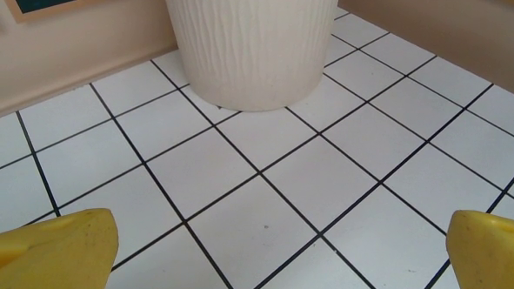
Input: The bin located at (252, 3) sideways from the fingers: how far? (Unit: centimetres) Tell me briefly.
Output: Something like 2.9cm left.
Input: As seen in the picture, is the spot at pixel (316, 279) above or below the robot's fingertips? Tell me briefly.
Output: In the picture, the spot at pixel (316, 279) is below the robot's fingertips.
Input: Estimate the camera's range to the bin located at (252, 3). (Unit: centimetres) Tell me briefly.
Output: Close to 37.2cm.
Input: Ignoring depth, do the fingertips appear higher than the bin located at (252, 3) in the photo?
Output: No.
